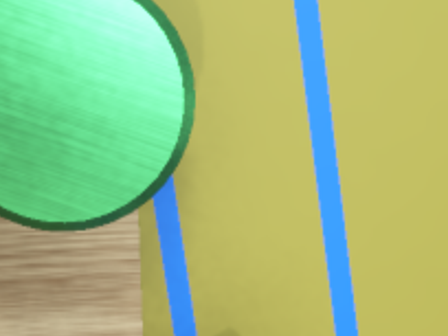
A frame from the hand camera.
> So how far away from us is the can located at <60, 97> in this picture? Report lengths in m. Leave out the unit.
0.328
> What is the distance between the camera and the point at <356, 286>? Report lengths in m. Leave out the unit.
0.384
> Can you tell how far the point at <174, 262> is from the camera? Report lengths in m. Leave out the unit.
0.376
